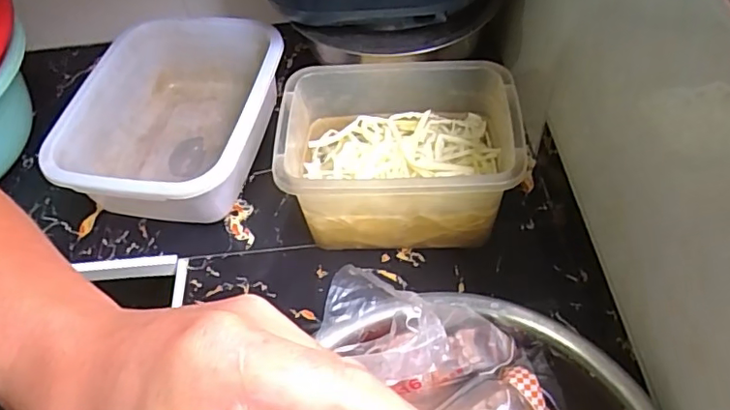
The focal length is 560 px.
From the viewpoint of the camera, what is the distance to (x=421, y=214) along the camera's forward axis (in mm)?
590

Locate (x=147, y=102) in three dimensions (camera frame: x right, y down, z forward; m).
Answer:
(-0.328, -0.154, 0.839)

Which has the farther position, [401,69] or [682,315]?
[401,69]

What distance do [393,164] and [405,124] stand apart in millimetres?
58

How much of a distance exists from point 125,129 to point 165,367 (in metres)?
0.710

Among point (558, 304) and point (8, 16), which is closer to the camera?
point (558, 304)

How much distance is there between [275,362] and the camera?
0.165 metres

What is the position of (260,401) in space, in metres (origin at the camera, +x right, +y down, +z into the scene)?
(-0.030, 0.057, 0.162)

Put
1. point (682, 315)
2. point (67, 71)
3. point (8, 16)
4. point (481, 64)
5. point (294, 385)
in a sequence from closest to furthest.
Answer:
point (294, 385)
point (682, 315)
point (481, 64)
point (8, 16)
point (67, 71)

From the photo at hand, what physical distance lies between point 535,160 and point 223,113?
440mm

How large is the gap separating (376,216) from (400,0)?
22.9cm

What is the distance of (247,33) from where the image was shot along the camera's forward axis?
75.6 cm

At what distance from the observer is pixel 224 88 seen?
32.31 inches

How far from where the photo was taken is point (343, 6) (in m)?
0.609

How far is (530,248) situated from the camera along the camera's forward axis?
0.644 metres

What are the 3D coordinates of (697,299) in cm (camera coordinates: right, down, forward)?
(24.5, 7.0, 41.0)

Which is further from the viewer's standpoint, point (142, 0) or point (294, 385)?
point (142, 0)

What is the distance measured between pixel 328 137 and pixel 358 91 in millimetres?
69

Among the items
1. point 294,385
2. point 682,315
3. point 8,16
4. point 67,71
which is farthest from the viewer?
point 67,71

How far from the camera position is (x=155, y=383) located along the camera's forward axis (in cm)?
16.2

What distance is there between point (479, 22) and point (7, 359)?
0.557 meters

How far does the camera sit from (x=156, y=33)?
79.8cm

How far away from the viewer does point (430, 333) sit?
36.7 cm
